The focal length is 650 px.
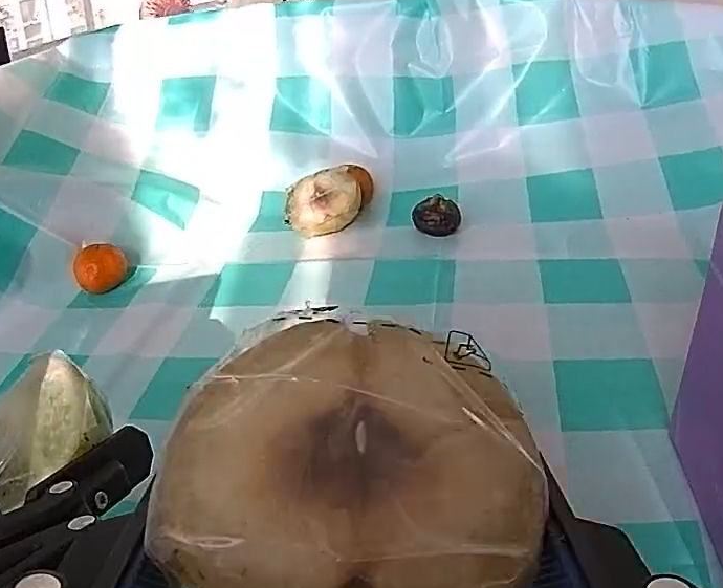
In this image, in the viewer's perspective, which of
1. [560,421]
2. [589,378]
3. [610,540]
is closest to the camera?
[610,540]

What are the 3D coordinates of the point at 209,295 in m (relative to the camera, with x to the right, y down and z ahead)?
(-0.106, 0.001, 0.440)

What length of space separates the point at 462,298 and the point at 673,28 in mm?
330

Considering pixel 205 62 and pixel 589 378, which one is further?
pixel 205 62

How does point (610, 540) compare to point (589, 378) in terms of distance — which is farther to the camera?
point (589, 378)

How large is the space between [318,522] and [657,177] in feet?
1.545

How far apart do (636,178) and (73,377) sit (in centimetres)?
43.9

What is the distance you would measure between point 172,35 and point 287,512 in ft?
1.924

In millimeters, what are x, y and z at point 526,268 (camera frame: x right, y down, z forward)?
(110, -17, 423)

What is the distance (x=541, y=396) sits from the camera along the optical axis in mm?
314

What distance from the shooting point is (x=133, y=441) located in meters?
0.195

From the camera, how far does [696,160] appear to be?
0.464m

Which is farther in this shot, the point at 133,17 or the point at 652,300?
the point at 133,17

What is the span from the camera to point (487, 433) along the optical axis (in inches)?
3.95

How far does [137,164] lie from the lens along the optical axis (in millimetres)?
541

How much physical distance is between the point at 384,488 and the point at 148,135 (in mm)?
547

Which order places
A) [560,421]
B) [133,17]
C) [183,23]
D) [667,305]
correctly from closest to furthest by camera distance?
[560,421], [667,305], [183,23], [133,17]

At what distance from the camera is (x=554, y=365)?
1.098ft

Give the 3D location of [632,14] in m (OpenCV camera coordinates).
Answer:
(0.239, -0.248, 0.497)

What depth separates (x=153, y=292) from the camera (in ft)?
1.481

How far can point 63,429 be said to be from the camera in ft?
0.612

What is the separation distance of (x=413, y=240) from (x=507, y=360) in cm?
15.7

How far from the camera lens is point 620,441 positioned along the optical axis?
28.0 centimetres
